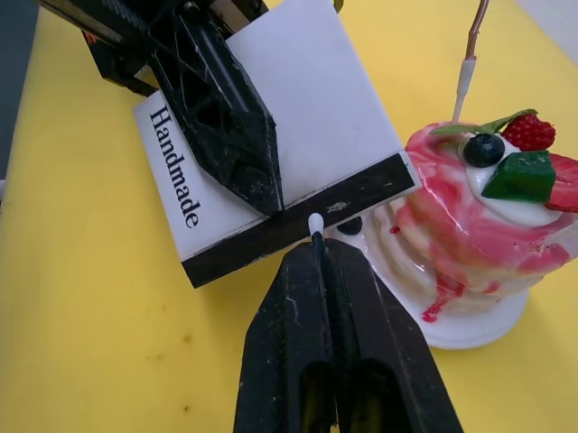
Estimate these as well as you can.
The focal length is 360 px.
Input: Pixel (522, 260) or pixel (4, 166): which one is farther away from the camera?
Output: pixel (4, 166)
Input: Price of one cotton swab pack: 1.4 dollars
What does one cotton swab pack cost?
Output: 1.4 dollars
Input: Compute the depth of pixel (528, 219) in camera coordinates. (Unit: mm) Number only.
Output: 135
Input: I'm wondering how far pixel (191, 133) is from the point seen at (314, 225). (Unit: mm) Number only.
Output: 55
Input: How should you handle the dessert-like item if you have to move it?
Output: Gently, from underneath, keeping it level.
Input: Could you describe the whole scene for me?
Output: I'm looking at a bright yellow surface with a white box that has a black edge and printed lettering. Beside it is a layered dessert with pink sauce and fruit on top. Black gripper parts come in from the top left and the bottom of the view.
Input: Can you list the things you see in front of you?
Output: I see a white and black box, a fruit-topped layered dessert that may be a model, a thin stick with a white end, and black gripper parts on a yellow surface.
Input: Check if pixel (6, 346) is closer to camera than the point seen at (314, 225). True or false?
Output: False.
